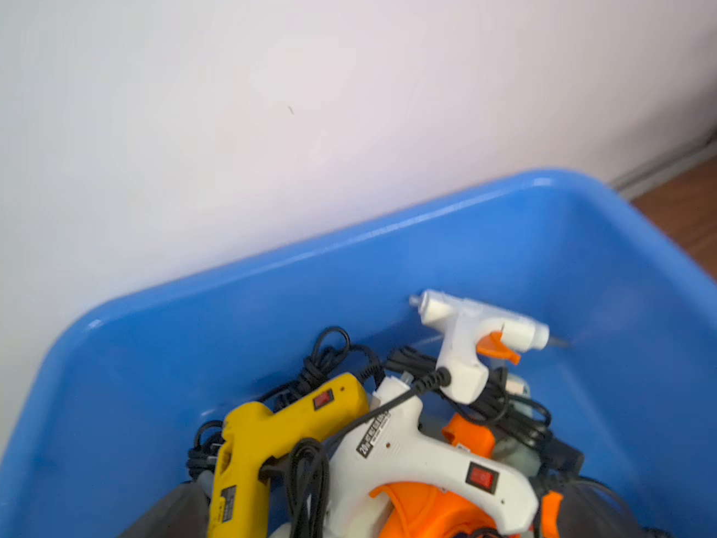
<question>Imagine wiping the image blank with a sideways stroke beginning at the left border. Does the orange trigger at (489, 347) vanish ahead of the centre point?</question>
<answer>no</answer>
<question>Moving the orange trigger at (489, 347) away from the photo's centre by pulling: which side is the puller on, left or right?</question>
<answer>right</answer>
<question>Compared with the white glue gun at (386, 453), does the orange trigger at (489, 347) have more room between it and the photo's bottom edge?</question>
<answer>yes</answer>
